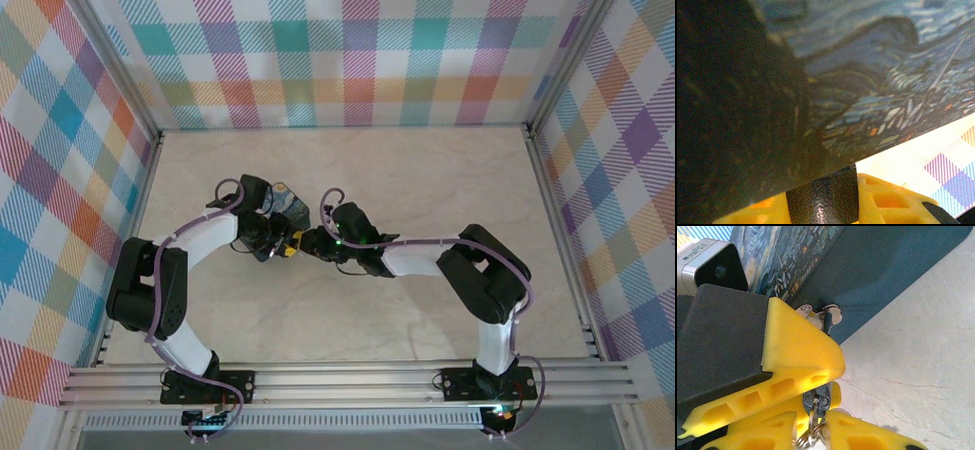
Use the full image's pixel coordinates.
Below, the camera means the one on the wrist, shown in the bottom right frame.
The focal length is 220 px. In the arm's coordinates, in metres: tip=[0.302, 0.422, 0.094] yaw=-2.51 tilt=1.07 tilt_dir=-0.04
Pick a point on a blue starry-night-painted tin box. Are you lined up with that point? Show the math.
Blue starry-night-painted tin box: at (884, 258)
Going straight down, the gripper lands at: (912, 403)
Gap right in the image ≈ 0.013 m (measured in the arm's xy plane; from this camera angle, the point appears left of the landing spot)
Gap up in the image ≈ 0.077 m
Image right, in the arm's axes = (cos(yaw), sin(yaw)) = (cos(-2.51), sin(-2.51)) = (-0.807, -0.590)
Image up, in the arm's axes = (-sin(yaw), cos(yaw)) = (0.590, -0.807)
Move = gap right · image right + gap up · image up = 0.013 · (-0.807, -0.590) + 0.077 · (0.590, -0.807) = (0.035, -0.070) m
New position = tip + move = (0.302, 0.422) + (0.035, -0.070) = (0.337, 0.352) m
Length of the move = √(0.035² + (-0.070)²) = 0.078 m
Lined up (within 0.02 m)? 0.078 ≥ 0.02, so no
